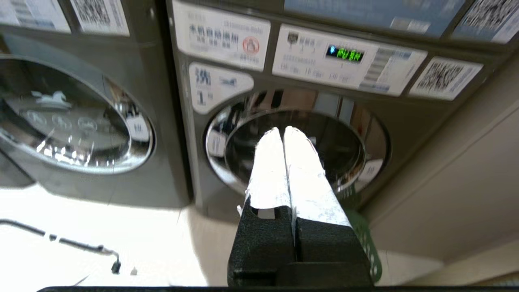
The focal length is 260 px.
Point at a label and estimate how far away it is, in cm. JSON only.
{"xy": [341, 61], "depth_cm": 52.2}
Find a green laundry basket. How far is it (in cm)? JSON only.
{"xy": [359, 223], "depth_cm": 102.6}
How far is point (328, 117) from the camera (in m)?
0.658
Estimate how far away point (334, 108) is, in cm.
62.7
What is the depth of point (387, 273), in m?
1.190
